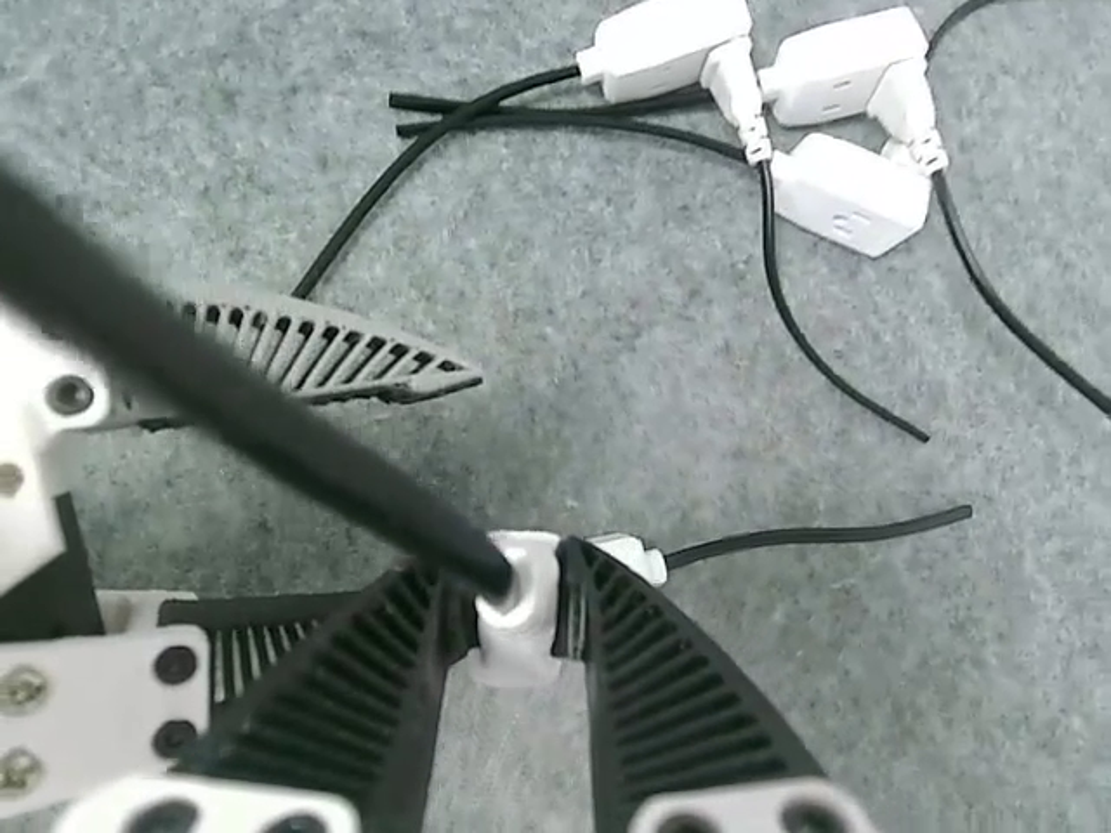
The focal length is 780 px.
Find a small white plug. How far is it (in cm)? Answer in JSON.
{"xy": [726, 73], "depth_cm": 25.4}
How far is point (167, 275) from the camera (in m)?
0.24
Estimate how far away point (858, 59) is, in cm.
26.3
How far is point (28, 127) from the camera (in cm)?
23.6
